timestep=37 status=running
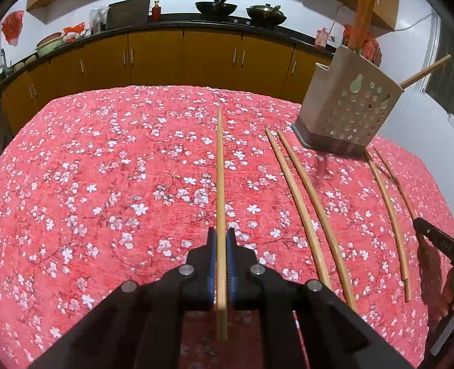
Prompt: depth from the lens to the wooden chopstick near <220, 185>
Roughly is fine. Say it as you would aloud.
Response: six inches

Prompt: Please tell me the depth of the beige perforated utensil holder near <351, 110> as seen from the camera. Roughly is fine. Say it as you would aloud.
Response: seven inches

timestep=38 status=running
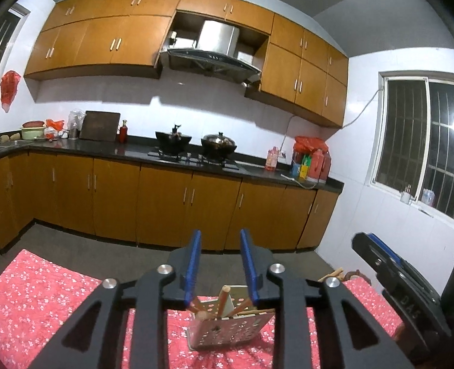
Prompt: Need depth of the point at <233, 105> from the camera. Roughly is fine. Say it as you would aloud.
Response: seventy inches

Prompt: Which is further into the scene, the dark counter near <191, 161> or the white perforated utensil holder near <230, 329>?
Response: the dark counter

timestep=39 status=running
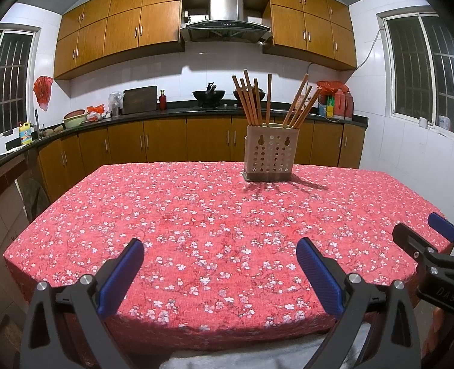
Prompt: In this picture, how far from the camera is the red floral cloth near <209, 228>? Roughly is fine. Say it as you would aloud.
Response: twelve inches

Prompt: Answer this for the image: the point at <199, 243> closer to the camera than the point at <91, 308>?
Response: no

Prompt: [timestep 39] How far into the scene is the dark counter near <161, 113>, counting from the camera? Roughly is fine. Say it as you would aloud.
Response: fifty-eight inches

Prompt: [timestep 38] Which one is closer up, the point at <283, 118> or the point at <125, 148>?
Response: the point at <125, 148>

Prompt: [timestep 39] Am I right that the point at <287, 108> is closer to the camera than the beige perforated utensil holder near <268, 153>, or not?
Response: no

